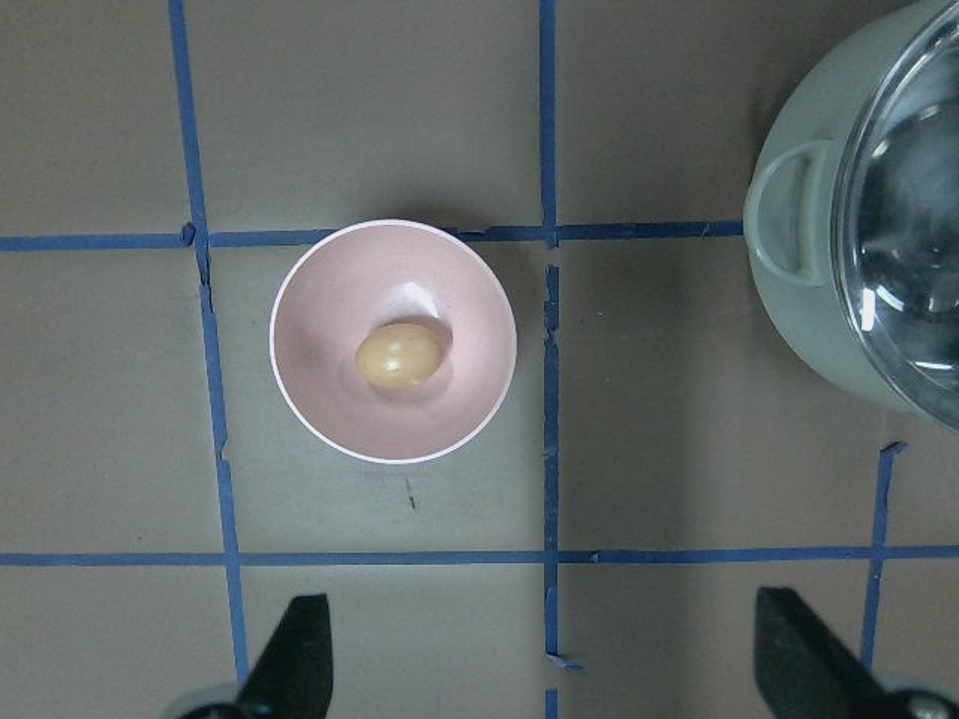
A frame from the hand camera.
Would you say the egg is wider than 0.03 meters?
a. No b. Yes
b.

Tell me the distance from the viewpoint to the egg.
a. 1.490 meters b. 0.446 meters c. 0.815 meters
b.

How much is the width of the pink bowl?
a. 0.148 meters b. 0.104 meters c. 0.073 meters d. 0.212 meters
a.

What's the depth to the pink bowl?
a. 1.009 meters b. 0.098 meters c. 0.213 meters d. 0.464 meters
d.

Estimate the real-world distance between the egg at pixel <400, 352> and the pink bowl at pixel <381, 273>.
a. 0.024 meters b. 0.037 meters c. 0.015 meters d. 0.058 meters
d.

